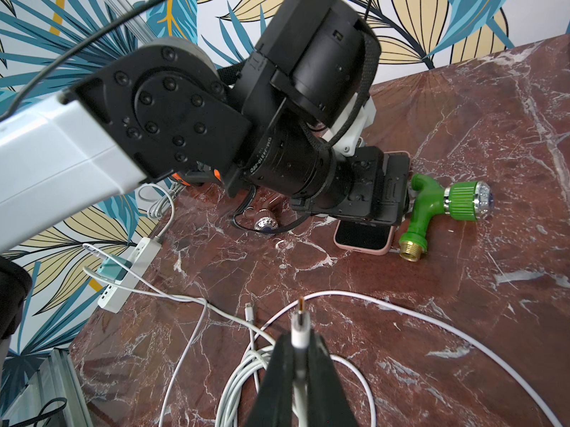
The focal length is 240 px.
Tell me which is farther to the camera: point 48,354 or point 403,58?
point 48,354

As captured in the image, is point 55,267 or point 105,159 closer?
point 105,159

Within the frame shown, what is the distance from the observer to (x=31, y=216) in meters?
0.152

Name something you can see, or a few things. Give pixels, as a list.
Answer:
- white cable [300, 327]

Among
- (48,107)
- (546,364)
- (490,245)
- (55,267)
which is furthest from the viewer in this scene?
(55,267)

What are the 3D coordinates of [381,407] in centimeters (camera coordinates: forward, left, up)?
(20.8, -8.5, -15.8)

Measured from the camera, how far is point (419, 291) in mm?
238

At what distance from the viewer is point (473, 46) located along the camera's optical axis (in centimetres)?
37.5

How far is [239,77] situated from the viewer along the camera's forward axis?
15.3cm

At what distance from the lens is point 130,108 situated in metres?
0.127

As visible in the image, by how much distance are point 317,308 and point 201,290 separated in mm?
232

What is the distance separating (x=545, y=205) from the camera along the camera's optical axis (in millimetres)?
215

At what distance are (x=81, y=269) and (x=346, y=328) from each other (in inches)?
27.15

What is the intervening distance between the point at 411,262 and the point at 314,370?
8.85 inches

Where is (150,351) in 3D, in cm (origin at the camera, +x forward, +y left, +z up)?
(41.7, 22.1, -21.4)

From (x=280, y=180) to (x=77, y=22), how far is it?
755mm

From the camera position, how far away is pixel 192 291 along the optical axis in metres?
0.444

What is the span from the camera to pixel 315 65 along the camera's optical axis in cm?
14.7
